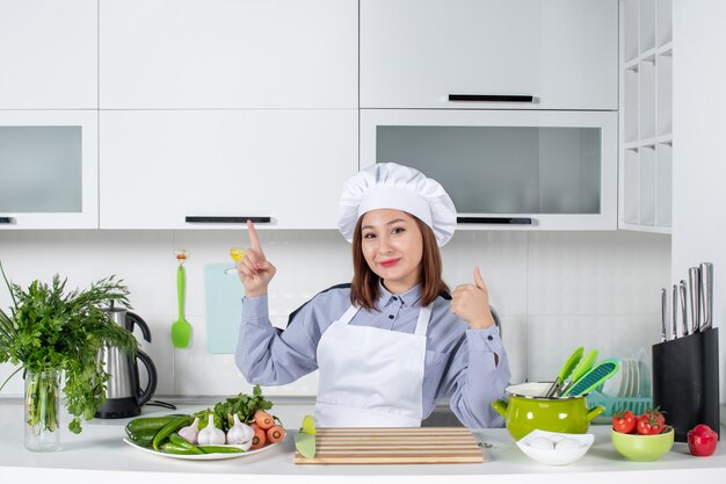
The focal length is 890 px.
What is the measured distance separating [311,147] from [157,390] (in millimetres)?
1087

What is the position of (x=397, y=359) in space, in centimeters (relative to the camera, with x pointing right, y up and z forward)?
(8, -29, 217)

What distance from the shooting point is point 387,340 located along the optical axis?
2.18m

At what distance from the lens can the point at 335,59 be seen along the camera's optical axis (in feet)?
9.04

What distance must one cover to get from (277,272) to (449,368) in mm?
1128

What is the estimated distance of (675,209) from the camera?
229 centimetres

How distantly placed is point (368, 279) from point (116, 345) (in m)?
0.69

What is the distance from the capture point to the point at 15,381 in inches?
124

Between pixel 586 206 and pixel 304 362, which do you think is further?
pixel 586 206

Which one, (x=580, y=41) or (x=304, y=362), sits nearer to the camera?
(x=304, y=362)

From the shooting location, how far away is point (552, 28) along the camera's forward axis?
2799 millimetres

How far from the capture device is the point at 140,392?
9.71 feet

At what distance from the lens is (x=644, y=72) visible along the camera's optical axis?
2.67 m

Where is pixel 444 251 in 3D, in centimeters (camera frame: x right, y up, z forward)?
(29, -3, 318)

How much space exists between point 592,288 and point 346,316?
1.32 metres

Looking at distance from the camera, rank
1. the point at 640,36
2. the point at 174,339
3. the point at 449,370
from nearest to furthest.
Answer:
the point at 449,370, the point at 640,36, the point at 174,339

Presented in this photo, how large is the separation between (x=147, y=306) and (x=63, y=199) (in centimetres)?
55

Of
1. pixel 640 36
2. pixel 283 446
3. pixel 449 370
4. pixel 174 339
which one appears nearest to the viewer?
pixel 283 446

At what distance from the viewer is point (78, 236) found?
10.4 feet

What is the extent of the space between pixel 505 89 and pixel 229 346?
132cm

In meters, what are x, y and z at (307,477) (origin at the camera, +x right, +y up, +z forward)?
(-0.09, -0.40, 1.51)

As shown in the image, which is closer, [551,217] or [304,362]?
[304,362]

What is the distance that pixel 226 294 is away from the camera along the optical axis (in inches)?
125
